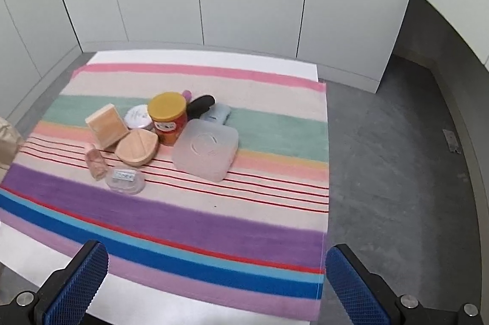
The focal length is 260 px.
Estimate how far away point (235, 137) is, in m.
0.368
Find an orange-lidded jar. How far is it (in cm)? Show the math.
Location: (165, 107)
Opposite edges: (166, 92), (168, 145)
Span in pixels = sqrt((168 - 166)^2 + (145 - 92)^2) = 53 px
Actual span ≈ 8.0 cm
Distance = focal length * actual span / span in pixels = 260 * 8.0 / 53 = 39.2 cm
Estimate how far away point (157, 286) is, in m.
0.284
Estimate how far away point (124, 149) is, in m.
0.382
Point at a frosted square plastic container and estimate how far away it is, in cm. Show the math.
Location: (205, 149)
Opposite edges: (177, 139), (233, 158)
Span in pixels = sqrt((233 - 177)^2 + (158 - 139)^2) = 59 px
Actual span ≈ 8.6 cm
Distance = focal length * actual span / span in pixels = 260 * 8.6 / 59 = 37.9 cm
